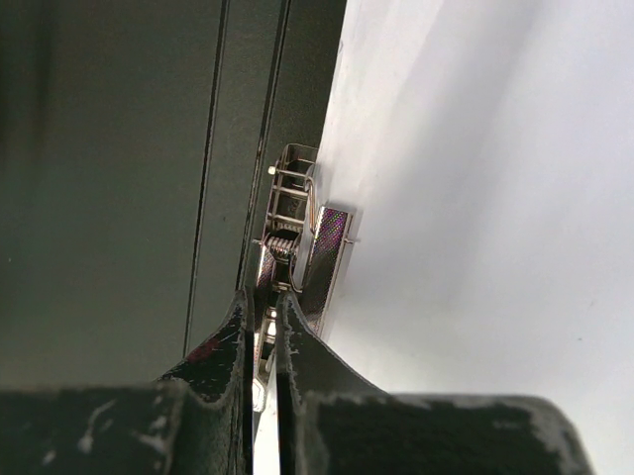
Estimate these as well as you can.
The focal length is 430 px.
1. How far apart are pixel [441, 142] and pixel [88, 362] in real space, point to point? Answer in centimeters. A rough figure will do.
Approximately 25 cm.
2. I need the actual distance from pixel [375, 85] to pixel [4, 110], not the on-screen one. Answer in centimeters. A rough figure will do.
Approximately 22 cm.
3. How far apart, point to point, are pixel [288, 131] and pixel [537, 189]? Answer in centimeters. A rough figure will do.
Approximately 10 cm.
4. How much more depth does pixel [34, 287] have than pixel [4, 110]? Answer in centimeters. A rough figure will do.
Approximately 4 cm.
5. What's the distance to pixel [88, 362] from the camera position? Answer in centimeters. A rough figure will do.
Approximately 27 cm.
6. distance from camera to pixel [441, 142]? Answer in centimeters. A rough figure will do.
Approximately 16 cm.
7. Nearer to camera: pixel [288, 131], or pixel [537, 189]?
Pixel [537, 189].
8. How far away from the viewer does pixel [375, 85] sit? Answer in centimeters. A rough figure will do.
Approximately 16 cm.
